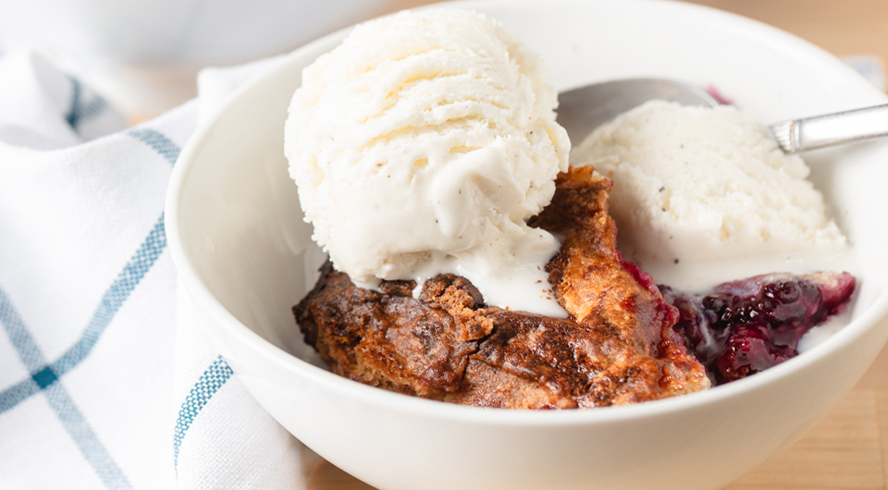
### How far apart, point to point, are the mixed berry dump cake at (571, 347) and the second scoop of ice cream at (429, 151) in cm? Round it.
5 cm

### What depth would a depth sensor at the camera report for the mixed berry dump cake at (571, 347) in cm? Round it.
20 cm

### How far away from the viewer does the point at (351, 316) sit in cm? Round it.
22 cm

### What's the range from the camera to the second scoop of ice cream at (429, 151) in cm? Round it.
21 cm

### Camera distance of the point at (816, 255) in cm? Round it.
23 cm

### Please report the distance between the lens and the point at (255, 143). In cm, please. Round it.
25 cm

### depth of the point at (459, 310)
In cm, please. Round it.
21 cm

